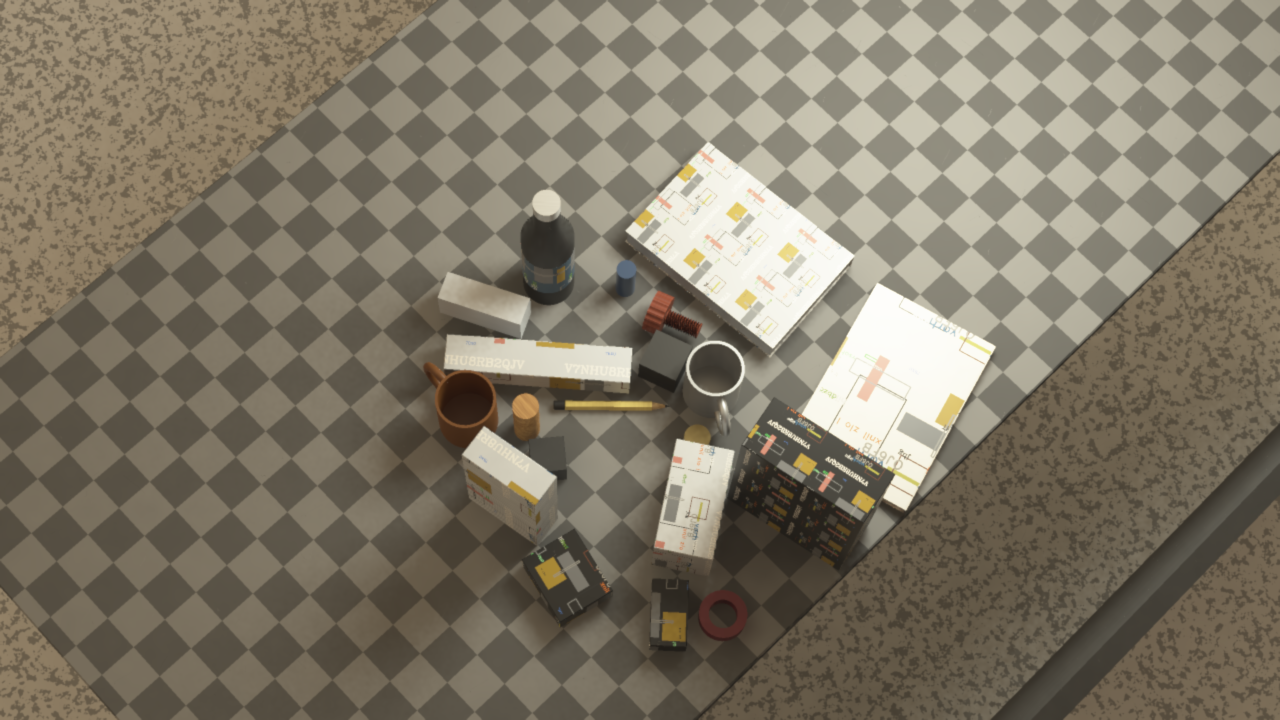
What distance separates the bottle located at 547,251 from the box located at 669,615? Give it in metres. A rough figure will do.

0.4 metres or so.

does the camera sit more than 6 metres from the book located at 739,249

No.

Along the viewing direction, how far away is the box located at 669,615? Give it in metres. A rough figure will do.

Close to 2.3 metres.

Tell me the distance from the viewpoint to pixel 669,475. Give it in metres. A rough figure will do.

2.3 metres or so.

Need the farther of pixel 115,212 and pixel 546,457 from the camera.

Pixel 115,212 lies farther out.

